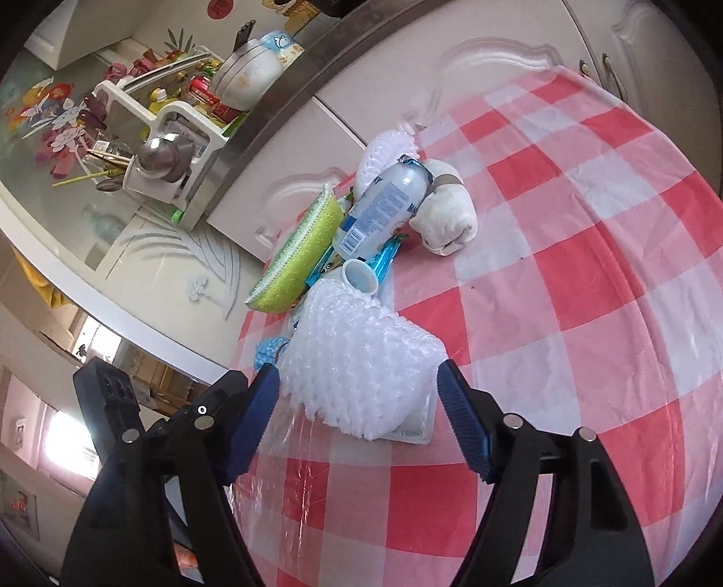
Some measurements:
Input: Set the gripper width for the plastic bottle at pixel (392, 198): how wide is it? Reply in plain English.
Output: Looks like 38 mm.
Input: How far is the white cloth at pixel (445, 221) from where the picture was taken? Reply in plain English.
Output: Looks like 176 mm.
